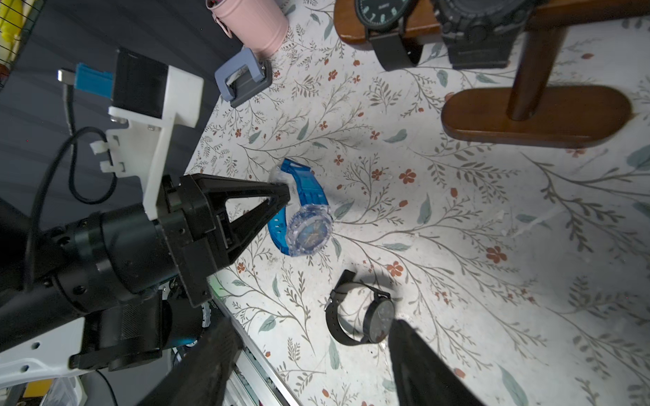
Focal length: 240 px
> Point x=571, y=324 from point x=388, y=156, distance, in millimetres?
roughly 203 mm
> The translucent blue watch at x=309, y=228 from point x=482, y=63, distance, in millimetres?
roughly 137 mm
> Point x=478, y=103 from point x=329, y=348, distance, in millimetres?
roughly 289 mm
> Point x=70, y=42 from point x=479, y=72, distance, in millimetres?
roughly 614 mm
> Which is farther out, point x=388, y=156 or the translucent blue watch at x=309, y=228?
point x=388, y=156
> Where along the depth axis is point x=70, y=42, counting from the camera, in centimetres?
roughly 36.5 cm
